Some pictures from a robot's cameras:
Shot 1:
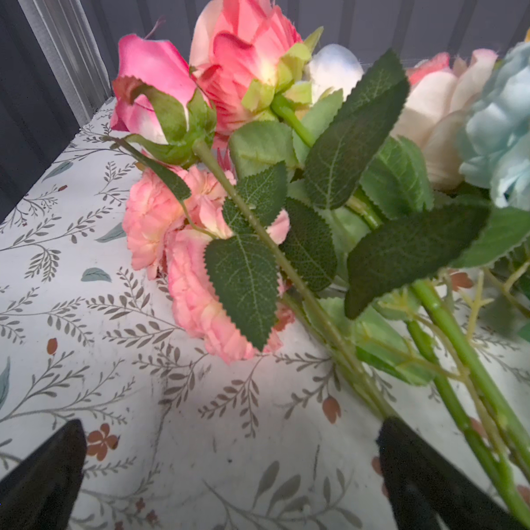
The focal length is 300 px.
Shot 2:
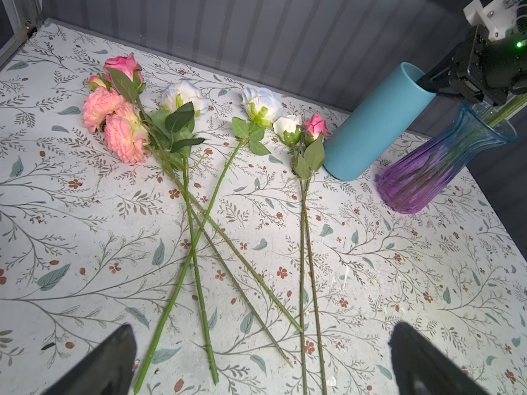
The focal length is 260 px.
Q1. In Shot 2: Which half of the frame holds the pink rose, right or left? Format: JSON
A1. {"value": "left"}

